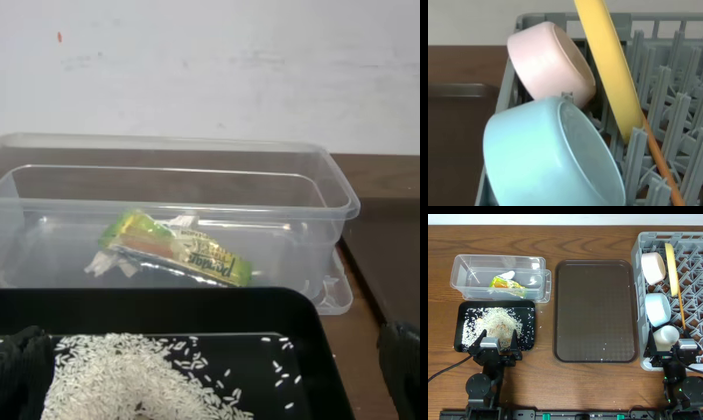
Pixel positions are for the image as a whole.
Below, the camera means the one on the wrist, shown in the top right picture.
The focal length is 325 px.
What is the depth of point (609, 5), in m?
0.579
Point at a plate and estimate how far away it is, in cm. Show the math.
Position in the image: (602, 52)
Endpoints: (594, 57), (621, 47)
Size in the image = √((621 - 594)² + (57 - 47)²) = 29 px
Physical size ≈ 2.3 cm
Depth = focal length · physical size / size in the image = 325 · 2.3 / 29 = 25.8 cm
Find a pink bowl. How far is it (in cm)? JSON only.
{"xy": [551, 62], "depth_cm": 31.8}
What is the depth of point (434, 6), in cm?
58.9
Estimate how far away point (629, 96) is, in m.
0.253
